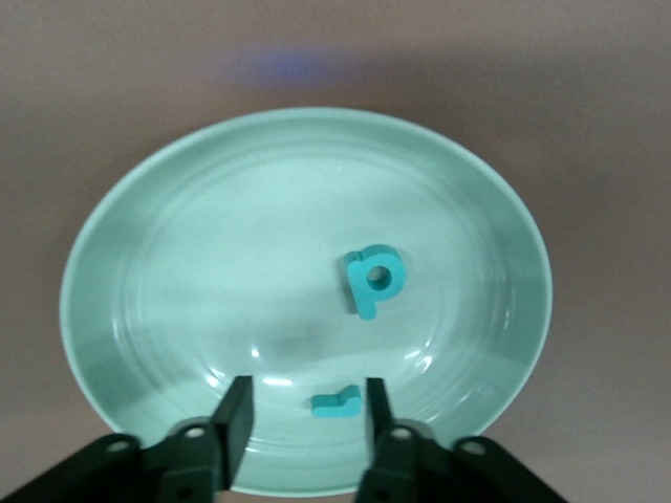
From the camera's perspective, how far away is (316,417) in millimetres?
216

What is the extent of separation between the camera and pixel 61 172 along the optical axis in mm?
151

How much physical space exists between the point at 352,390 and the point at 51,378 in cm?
14.9

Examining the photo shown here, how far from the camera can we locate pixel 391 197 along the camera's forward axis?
161mm

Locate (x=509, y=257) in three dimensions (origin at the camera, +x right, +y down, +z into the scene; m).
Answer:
(0.071, 0.002, 0.168)

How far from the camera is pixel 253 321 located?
0.185m

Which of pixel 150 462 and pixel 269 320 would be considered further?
pixel 269 320

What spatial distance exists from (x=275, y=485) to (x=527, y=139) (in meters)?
0.210

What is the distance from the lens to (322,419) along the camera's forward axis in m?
0.217

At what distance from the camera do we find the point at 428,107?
0.152 metres

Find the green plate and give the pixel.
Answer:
(147,253)

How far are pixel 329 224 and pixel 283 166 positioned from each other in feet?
0.101

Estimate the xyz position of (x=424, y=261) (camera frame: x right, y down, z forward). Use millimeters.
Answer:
(37, 4, 177)

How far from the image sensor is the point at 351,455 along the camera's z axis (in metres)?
0.221

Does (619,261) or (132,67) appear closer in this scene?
(132,67)

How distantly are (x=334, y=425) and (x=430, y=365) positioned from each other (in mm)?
62

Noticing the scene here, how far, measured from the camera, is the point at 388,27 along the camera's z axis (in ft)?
0.454

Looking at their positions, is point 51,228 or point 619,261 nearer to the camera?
point 51,228
